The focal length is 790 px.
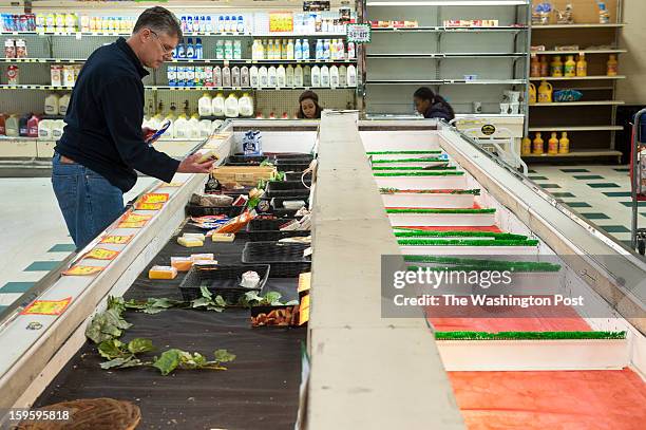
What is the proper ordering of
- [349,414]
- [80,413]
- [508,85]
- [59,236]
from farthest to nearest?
[508,85] > [59,236] > [80,413] > [349,414]

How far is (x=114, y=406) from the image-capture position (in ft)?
6.01

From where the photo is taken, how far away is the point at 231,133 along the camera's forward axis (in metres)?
6.22

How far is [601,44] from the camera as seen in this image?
36.4 feet

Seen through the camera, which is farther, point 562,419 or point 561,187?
point 561,187

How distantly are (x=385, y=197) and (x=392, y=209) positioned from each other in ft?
0.93

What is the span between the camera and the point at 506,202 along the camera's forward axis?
3.51 metres

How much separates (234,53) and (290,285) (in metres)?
7.06

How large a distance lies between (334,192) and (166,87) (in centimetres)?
740

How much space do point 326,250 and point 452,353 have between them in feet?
1.87

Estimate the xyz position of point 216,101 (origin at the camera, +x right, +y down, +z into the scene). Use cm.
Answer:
(-127, -135, 951)

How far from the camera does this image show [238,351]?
229cm

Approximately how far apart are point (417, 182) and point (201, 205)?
1239 millimetres

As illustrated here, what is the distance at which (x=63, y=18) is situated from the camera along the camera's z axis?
9531mm

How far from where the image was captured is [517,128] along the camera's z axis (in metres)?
10.3

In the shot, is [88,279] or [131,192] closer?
[88,279]

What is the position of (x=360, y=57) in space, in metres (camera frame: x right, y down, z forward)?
(0.41, -1.71, 8.61)

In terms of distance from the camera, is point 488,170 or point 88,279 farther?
point 488,170

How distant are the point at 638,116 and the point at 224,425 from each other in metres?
4.87

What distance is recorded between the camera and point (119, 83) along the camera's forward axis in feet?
10.9

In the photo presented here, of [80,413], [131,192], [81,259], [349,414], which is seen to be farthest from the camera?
[131,192]

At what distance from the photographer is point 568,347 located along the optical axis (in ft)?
7.20

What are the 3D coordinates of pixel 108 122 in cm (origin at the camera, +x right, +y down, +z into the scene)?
(-91, -39, 336)
